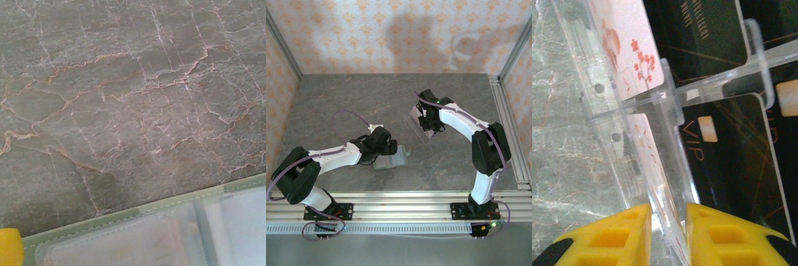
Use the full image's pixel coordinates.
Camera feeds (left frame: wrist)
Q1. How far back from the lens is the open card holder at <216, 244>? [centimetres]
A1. I'd estimate 12.9 centimetres.

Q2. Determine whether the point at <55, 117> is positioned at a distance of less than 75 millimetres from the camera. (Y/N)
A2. N

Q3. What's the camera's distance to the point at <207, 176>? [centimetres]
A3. About 13.8 centimetres from the camera.

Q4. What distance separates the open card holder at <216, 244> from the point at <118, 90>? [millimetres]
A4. It's about 87 millimetres.

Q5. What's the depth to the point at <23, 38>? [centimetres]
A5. I'd say 13.7 centimetres.

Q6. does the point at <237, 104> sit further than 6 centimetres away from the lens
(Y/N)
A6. Y

